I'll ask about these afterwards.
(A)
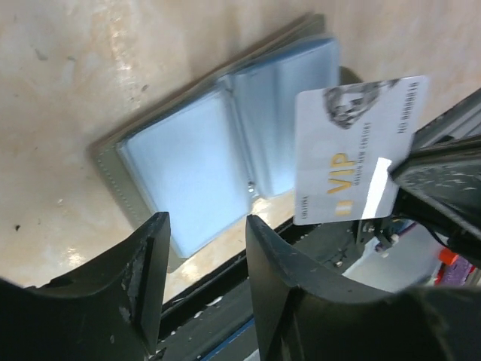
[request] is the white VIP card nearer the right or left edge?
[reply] Right.
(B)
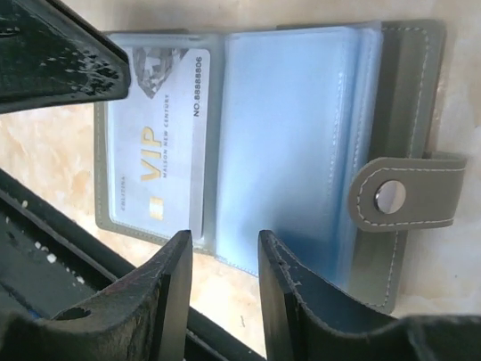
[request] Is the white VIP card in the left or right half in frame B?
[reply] Left.
